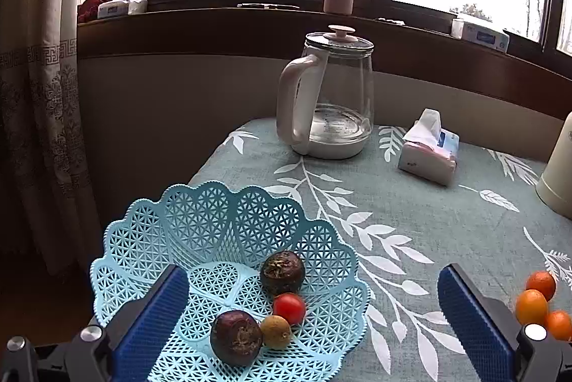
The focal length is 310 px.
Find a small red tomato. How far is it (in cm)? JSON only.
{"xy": [289, 304], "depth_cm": 23.8}
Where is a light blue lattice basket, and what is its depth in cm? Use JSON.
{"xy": [219, 234], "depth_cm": 29.5}
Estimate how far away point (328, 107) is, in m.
0.49
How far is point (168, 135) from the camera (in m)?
0.78
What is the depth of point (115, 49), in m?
0.67
